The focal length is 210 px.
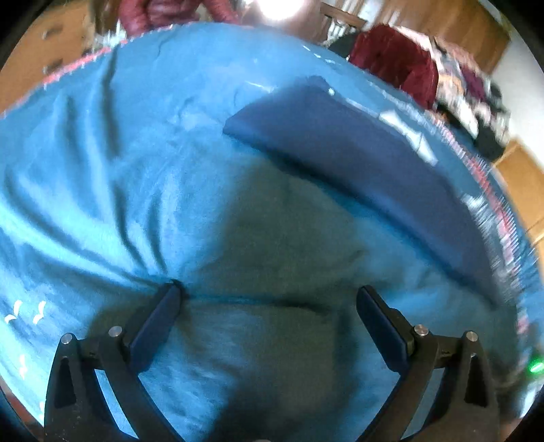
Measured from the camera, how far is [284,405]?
78 millimetres

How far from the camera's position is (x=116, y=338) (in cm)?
5.5

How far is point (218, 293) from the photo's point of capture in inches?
4.05

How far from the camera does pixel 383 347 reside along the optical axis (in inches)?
2.94

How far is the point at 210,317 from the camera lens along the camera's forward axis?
97 mm

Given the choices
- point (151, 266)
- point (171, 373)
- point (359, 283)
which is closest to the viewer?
point (171, 373)

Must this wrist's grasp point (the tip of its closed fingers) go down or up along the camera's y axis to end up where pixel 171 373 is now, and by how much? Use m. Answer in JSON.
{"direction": "down", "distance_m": 0.039}

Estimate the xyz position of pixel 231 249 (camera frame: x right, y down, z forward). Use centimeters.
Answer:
(-2.2, 1.3, 11.3)

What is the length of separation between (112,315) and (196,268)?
5.7 centimetres

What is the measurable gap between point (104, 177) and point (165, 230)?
0.214 feet

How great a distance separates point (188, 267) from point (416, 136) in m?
0.57

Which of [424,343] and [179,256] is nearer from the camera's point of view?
[424,343]

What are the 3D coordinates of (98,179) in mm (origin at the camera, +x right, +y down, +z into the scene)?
(-118, -32, 104)

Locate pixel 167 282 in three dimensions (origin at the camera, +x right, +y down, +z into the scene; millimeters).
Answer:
(-56, 31, 101)

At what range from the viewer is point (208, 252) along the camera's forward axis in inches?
4.29

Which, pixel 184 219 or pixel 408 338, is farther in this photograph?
pixel 184 219

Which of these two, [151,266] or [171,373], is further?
[151,266]

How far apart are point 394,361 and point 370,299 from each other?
1.57 inches

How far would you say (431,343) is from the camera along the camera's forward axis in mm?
55

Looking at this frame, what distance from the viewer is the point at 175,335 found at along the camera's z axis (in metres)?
0.09

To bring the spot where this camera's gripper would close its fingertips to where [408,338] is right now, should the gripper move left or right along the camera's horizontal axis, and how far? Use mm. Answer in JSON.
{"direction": "right", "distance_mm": 55}

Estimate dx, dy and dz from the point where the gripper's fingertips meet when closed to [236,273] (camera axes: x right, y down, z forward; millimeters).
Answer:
(-18, -10, -22)

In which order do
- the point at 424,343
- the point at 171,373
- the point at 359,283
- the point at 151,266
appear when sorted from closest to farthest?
the point at 424,343
the point at 171,373
the point at 151,266
the point at 359,283

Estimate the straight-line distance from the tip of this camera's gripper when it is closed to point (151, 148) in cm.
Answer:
13.2

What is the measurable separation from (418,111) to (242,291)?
110.1 cm

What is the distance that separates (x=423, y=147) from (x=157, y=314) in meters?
0.58

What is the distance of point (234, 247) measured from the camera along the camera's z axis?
0.376 ft
